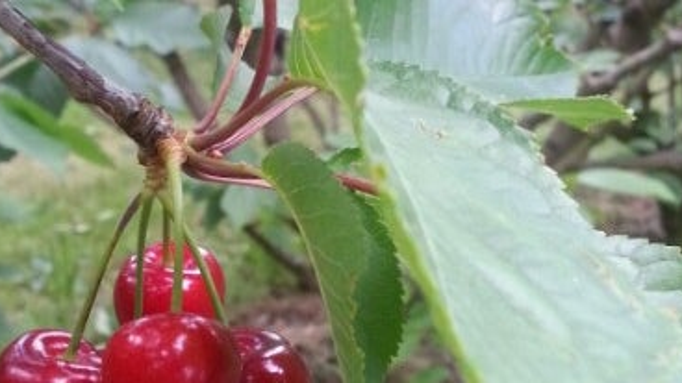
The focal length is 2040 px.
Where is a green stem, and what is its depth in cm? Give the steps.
Position in the image: (99, 278)
Endpoints: (65, 359), (138, 195)
Size in the image = √((138 − 65)² + (359 − 195)²) = 180 px
True size ≈ 3.6 cm
Distance = focal length × true size / size in the image = 2040 × 3.6 / 180 = 40.8 cm
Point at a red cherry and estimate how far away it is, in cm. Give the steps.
Position in the image: (165, 284)
Endpoints: (113, 289), (223, 278)
Size in the image = √((223 − 113)² + (289 − 278)²) = 111 px
True size ≈ 2.3 cm
Distance = focal length × true size / size in the image = 2040 × 2.3 / 111 = 42.3 cm
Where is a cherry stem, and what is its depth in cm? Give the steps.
Position in the image: (176, 210)
Endpoints: (171, 139), (178, 311)
Size in the image = √((178 − 171)² + (311 − 139)²) = 172 px
True size ≈ 3.3 cm
Distance = focal length × true size / size in the image = 2040 × 3.3 / 172 = 39.1 cm
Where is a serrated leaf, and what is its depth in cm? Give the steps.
Position in the image: (577, 110)
Endpoints: (505, 104), (632, 115)
Size in the image = √((632 − 505)² + (115 − 104)²) = 127 px
True size ≈ 2.5 cm
Distance = focal length × true size / size in the image = 2040 × 2.5 / 127 = 40.2 cm
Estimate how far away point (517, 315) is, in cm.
29.9
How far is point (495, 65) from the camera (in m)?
0.448
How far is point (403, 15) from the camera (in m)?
0.434
